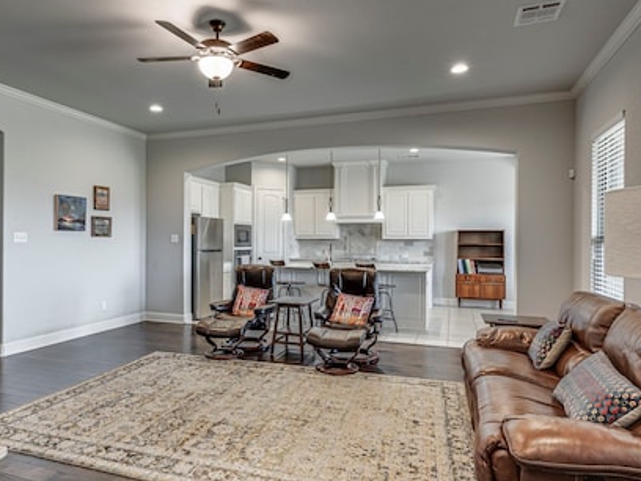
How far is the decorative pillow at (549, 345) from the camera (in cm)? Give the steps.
Opposite edges: (564, 323), (533, 368)
Real size ~ 37.0 cm
Size in the image = sqrt((564 - 533)**2 + (368 - 323)**2) = 55 px
Focal length ~ 440 px
Depth = focal length * real size / size in the image = 440 * 37.0 / 55 = 296.0 cm
